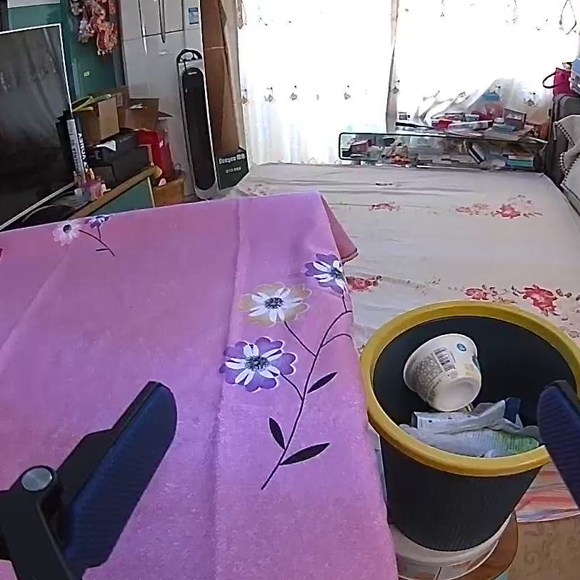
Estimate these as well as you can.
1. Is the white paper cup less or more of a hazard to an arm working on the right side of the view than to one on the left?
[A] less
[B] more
B
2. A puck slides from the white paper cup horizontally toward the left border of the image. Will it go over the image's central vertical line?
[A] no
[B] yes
B
